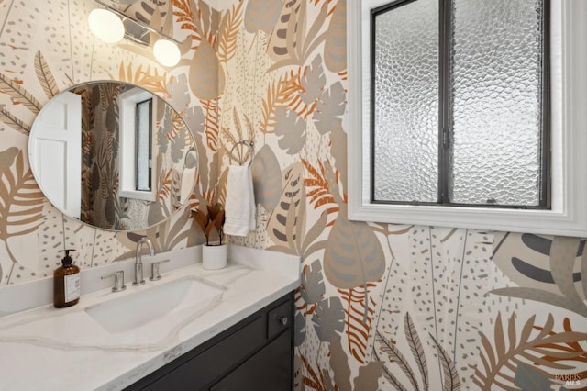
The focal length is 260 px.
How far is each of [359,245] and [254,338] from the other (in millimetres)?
587

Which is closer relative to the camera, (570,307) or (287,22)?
(570,307)

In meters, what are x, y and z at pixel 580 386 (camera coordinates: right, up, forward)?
(0.92, -0.61, 0.84)

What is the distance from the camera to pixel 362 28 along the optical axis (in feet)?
4.03

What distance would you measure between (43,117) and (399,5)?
60.5 inches

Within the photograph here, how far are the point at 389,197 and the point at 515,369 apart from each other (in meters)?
0.75

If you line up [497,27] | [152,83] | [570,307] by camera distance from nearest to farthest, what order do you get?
1. [570,307]
2. [497,27]
3. [152,83]

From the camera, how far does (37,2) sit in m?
0.95

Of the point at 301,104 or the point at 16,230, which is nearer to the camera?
the point at 16,230

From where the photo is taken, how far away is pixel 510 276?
3.02 ft

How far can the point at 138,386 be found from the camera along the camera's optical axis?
2.23 ft

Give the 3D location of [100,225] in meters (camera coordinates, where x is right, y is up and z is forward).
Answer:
(-0.82, -0.13, 1.12)

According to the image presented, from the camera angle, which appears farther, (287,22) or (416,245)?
(287,22)

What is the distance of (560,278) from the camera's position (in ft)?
2.81

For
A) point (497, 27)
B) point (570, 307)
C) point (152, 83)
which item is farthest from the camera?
point (152, 83)

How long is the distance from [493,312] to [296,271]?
2.65ft

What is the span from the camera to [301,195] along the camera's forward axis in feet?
4.38

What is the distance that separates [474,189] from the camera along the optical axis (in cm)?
104

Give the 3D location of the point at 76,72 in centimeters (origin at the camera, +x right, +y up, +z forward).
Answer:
(-87, 49, 105)

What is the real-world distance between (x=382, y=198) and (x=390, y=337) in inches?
23.7

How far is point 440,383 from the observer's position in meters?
1.03

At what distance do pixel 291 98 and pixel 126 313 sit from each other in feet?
4.01

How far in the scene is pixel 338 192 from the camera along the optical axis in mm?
1236
